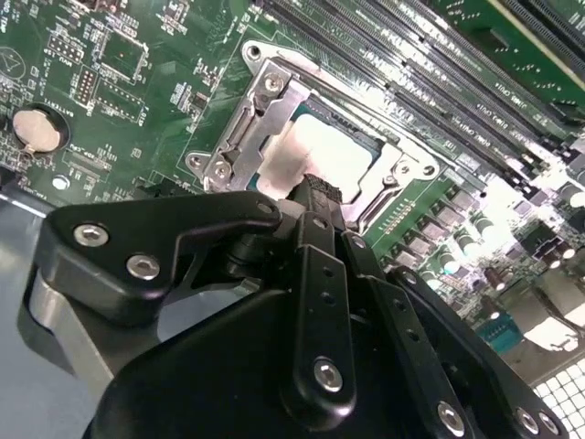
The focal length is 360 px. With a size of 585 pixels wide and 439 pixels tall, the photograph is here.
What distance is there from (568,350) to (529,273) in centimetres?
4.2

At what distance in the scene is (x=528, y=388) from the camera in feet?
0.287

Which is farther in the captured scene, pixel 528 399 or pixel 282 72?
pixel 282 72

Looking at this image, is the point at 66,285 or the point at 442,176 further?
the point at 442,176

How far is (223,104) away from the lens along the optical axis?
0.156 metres

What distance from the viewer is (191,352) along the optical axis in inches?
2.47

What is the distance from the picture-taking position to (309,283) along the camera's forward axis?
0.083m

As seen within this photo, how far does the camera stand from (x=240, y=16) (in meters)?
0.138

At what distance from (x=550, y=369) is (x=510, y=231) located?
0.077 meters

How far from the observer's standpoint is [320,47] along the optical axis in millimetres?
142

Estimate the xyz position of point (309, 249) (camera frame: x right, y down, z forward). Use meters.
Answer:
(0.005, 0.008, 0.097)

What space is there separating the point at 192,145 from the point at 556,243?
18.2 centimetres

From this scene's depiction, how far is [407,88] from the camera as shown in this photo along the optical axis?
0.149 m

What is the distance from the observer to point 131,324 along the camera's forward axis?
0.069m

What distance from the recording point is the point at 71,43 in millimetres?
145

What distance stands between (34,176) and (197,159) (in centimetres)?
8.3

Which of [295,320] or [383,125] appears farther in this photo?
[383,125]

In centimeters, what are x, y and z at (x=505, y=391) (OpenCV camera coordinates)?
(4.9, 4.0, 8.2)

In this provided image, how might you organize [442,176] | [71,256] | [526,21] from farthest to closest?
[442,176]
[526,21]
[71,256]

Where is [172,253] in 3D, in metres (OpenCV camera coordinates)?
(-0.025, 0.008, 0.076)

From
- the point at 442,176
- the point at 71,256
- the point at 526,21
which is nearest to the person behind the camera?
the point at 71,256

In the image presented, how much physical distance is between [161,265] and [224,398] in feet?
0.093
